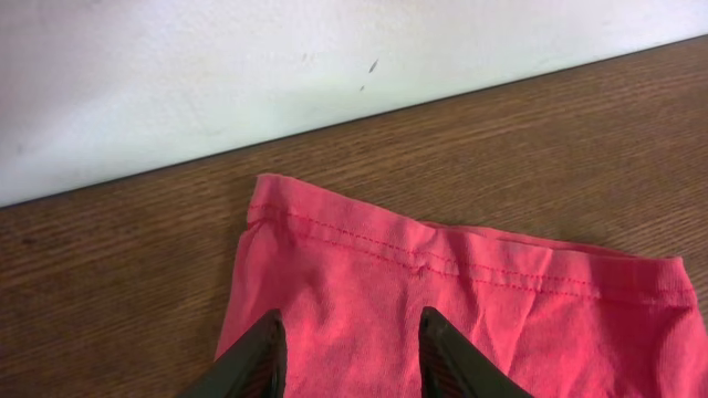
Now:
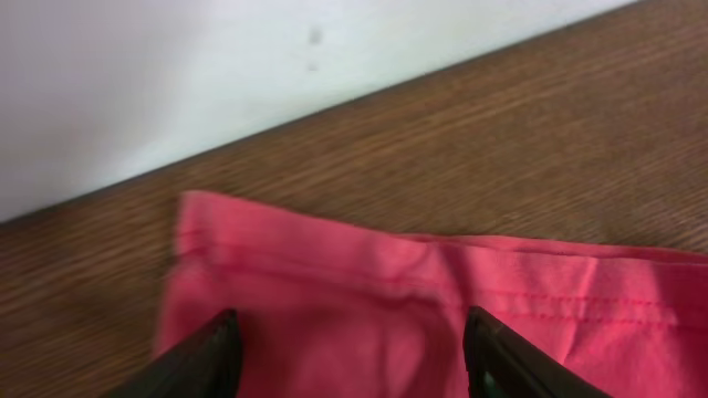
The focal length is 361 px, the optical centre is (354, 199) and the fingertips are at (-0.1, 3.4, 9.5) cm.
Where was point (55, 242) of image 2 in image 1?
[138, 205]
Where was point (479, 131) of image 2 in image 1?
[475, 148]
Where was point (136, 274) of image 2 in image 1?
[209, 236]
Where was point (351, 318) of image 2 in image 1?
[382, 278]
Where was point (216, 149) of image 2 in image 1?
[271, 142]
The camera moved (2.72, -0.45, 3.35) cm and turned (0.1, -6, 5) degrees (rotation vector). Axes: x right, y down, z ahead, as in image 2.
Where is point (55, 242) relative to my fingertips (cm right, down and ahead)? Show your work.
Match in image 1: (138, 205)
Lens distortion: small
With the camera's turn undone = (138, 205) rotated by (-0.1, 6, -5) degrees = (188, 221)
Parallax in x = 188 - 55 = 133 px
Pixels from centre = 188 - 354 = -166 px
Depth = (focal length × move right - pixels from centre × move ahead) / parallax = (361 × 2.72 - (-166) × 3.35) / 133 = (981.92 - (-556.1)) / 133 = 1538.02 / 133 = 11.6 cm
Right of the camera ≈ -9.8 cm
Down from the camera ≈ 1.4 cm
From the fingertips = (right, down, depth) - fingertips = (-9.8, 1.4, 11.6) - (-0.1, 3.4, 9.5) = (-9.7, -2.0, 2.1) cm
Is that point where the fingertips would close? no
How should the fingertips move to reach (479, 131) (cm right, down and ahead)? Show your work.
Match in image 1: (475, 148)
Lens distortion: small
With the camera's turn undone = (475, 148) rotated by (-0.1, 6, -5) degrees = (513, 134)
Parallax in x = 513 - 479 = 34 px
Pixels from centre = 513 - 354 = 159 px
Depth = (focal length × move right - pixels from centre × move ahead) / parallax = (361 × 2.72 - 159 × 3.35) / 34 = (981.92 - 532.65) / 34 = 449.27 / 34 = 13.2 cm
Right of the camera = (x - centre x) × depth / focal length = (479 - 354) × 13.2 / 361 = 4.6 cm
Down from the camera = (y - centre y) × depth / focal length = (131 - 199) × 13.2 / 361 = -2.5 cm
From the fingertips = (right, down, depth) - fingertips = (4.6, -2.5, 13.2) - (-0.1, 3.4, 9.5) = (4.7, -5.9, 3.7) cm
Is that point where the fingertips would close? no
